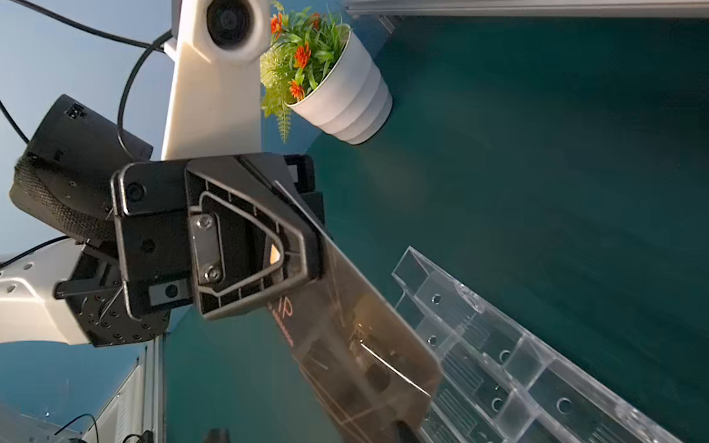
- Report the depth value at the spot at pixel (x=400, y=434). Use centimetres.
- Somewhere near 8.9 centimetres.
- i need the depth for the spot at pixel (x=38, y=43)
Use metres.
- The camera is 0.545 metres from the spot at pixel (x=38, y=43).
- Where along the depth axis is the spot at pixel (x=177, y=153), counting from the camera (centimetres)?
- I'd say 17.2 centimetres.
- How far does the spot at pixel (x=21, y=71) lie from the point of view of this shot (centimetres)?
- Roughly 55.0 centimetres from the viewpoint.
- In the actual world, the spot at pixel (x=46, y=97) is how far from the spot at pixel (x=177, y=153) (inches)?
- Roughly 23.3 inches in a straight line.
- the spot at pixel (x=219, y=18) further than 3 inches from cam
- Yes
